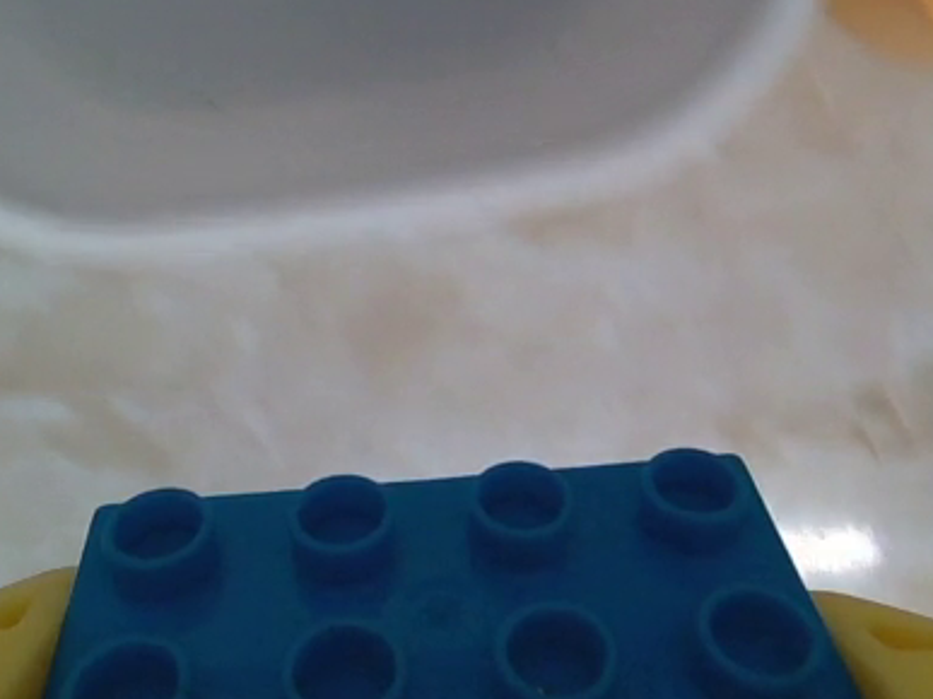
Taking max over x of the image's centre point and the white container at (753, 63), which would be picked, the object or the centre?
=> the object
Is the strip of image to the left of the white container at (753, 63) narrower than the strip to its right?
=> no
